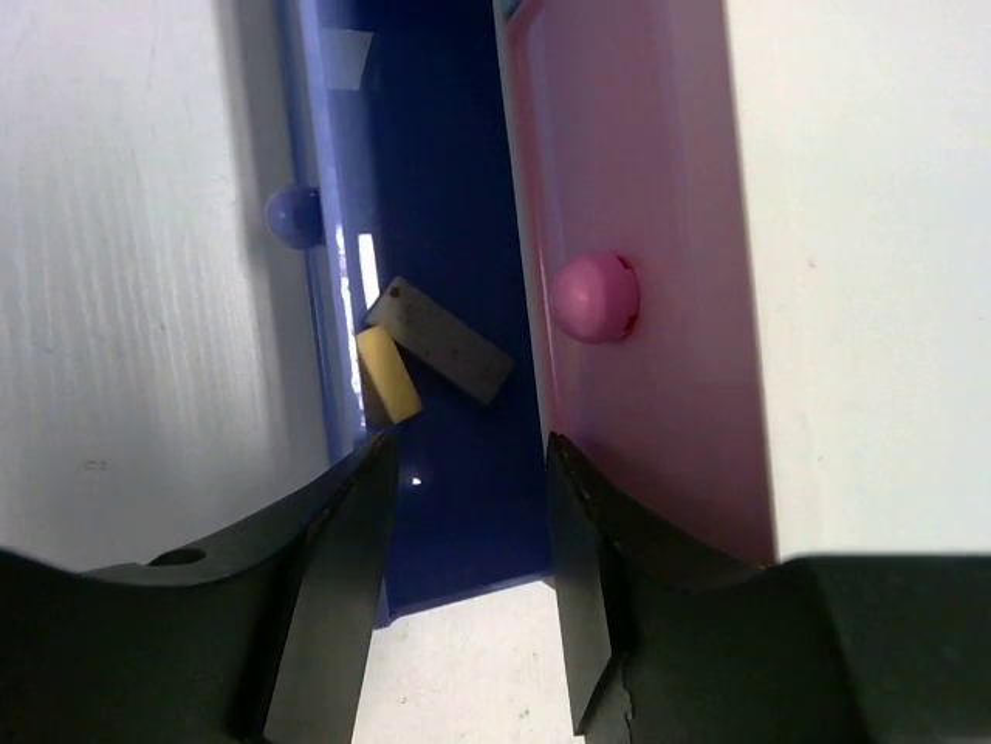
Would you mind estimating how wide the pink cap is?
Around 1.8 cm, I'd say.

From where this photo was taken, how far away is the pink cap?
Roughly 11.7 cm from the viewpoint.

